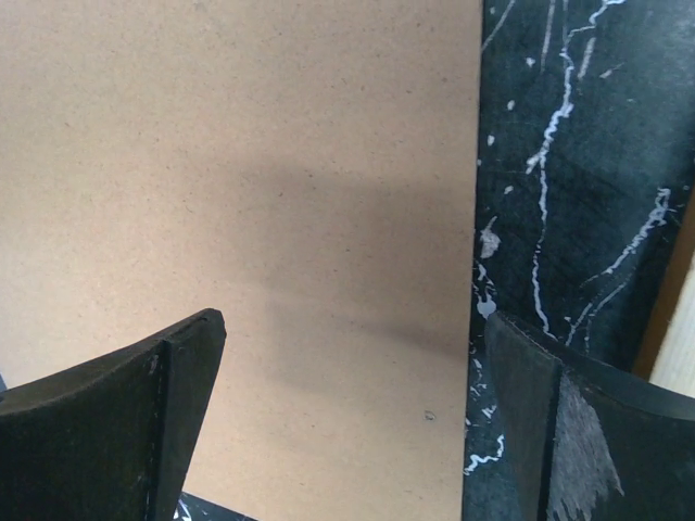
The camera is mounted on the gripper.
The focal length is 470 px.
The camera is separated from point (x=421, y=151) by 13.8 centimetres.
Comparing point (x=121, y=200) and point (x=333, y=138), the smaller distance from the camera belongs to point (x=333, y=138).
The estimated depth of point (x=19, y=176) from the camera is 23.0 centimetres.
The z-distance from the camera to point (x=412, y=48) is 12.8 centimetres.
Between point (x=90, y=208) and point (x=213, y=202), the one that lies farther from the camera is point (x=90, y=208).
